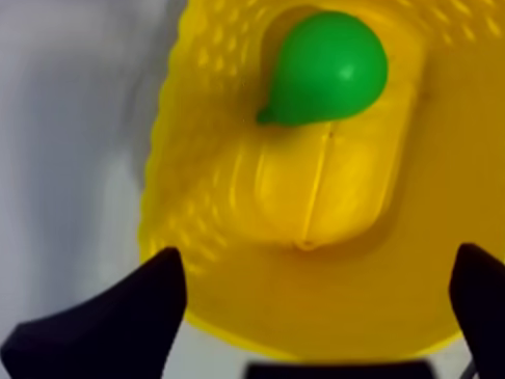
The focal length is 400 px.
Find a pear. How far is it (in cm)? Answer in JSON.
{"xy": [328, 70], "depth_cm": 21.0}
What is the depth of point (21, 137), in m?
0.261
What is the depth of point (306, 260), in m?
0.291
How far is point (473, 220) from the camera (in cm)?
22.8
